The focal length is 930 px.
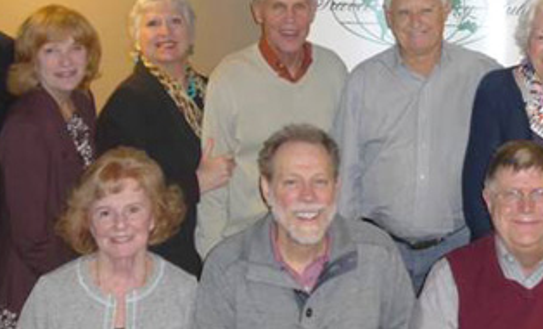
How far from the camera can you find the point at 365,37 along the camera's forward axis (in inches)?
143

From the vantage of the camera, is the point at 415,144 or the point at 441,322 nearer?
the point at 441,322

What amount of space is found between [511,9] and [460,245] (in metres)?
1.07

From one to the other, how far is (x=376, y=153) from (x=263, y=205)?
0.39m

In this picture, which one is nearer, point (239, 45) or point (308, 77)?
point (308, 77)

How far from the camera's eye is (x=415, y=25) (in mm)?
2851

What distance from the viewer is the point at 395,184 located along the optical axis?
2.90 m

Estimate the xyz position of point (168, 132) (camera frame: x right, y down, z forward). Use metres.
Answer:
(-0.32, -0.10, 2.95)

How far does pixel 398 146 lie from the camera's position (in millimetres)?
2901

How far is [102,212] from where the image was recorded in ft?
7.44

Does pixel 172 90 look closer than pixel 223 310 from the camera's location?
No

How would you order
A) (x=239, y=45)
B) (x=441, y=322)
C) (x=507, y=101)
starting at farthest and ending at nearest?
(x=239, y=45)
(x=507, y=101)
(x=441, y=322)

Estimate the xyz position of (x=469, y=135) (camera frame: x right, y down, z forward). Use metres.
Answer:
(0.61, -0.09, 2.84)

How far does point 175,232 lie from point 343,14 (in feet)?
4.42

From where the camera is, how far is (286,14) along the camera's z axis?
2978mm

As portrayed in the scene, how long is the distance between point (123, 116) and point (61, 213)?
39 cm

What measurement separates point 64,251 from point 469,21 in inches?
69.1

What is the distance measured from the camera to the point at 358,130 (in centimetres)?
297

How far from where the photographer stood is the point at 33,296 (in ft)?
7.57

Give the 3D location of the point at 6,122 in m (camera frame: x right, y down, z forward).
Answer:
(-0.77, -0.12, 2.79)

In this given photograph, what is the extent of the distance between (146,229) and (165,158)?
66 cm

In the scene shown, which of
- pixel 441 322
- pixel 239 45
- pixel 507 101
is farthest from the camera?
pixel 239 45

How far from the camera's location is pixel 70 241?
7.84 ft
